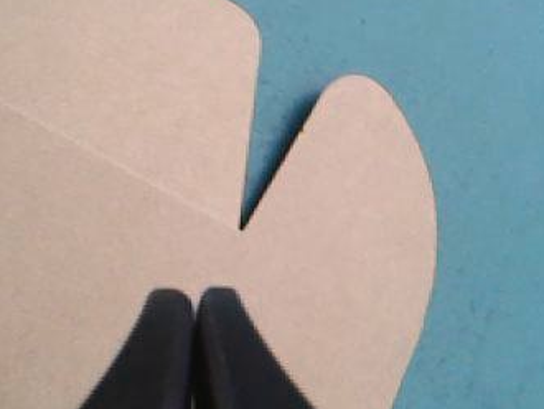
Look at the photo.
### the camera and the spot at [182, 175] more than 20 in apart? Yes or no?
No

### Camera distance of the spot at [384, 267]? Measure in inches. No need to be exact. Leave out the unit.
16

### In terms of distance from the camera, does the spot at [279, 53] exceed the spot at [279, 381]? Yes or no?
Yes

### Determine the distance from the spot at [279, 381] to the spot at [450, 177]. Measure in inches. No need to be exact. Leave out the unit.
14

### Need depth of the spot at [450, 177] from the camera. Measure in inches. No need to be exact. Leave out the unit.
17

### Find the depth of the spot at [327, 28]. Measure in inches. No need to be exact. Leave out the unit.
16

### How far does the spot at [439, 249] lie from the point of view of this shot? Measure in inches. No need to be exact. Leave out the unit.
16

